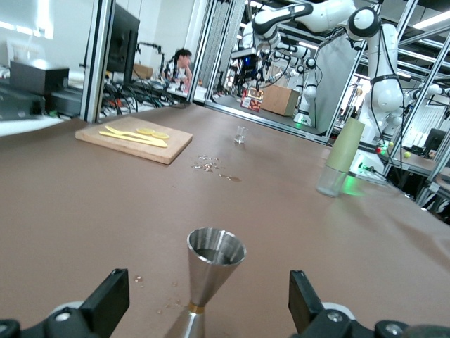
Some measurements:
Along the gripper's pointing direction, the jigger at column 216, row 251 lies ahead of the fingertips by 7 cm.
